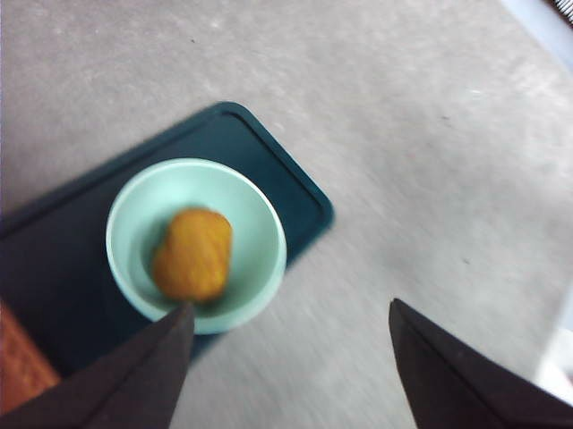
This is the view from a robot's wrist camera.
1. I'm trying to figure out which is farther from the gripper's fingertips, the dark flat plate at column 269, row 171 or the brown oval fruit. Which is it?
dark flat plate
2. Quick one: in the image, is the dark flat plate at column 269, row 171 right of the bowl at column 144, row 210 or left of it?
right
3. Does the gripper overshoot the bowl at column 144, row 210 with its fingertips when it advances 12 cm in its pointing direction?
no
